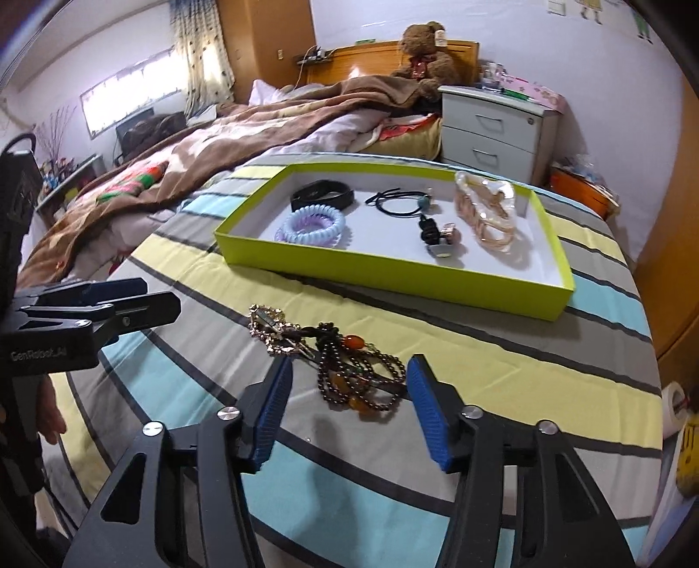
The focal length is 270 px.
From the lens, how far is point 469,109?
0.715 meters

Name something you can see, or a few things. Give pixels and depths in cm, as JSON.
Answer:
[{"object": "striped tablecloth", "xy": [502, 381], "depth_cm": 13.1}]

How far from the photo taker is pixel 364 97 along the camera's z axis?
2.721ft

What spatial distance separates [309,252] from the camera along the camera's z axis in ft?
0.585

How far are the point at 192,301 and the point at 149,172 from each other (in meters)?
0.808

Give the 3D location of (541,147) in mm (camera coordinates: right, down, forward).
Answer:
(667, -506, 645)

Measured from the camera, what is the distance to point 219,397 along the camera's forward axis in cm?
14.2

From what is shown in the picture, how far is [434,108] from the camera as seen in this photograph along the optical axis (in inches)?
34.29

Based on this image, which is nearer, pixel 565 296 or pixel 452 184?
pixel 565 296

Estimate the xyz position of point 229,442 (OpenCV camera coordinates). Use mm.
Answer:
(-34, 42, 63)

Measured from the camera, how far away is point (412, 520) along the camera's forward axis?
90 mm

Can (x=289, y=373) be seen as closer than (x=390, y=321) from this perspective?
Yes

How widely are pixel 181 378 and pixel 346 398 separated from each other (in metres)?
0.113

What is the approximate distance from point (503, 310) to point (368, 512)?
14.8cm

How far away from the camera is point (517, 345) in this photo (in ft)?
0.474

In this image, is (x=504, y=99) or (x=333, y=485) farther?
(x=504, y=99)

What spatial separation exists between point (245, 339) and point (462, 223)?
209mm

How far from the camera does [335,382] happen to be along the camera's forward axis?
0.138m
